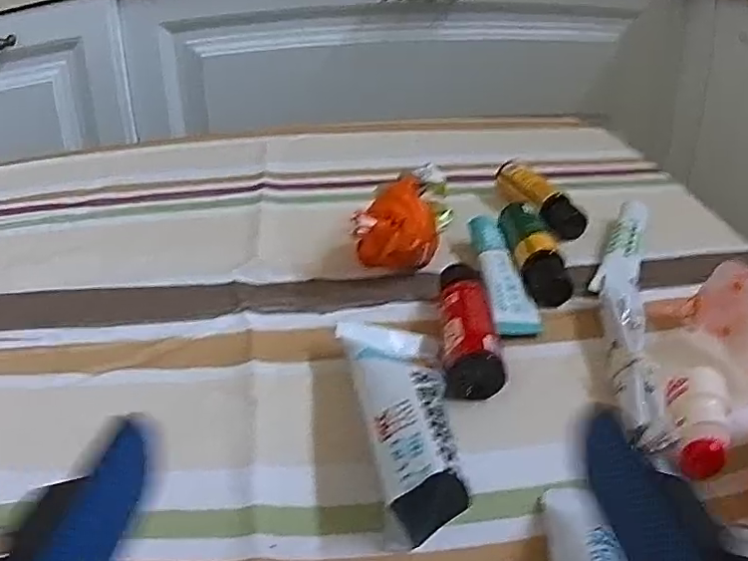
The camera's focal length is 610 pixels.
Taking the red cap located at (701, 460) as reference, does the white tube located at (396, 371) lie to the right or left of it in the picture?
Left.
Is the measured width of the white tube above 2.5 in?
No.
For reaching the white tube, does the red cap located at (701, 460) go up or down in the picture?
Up.
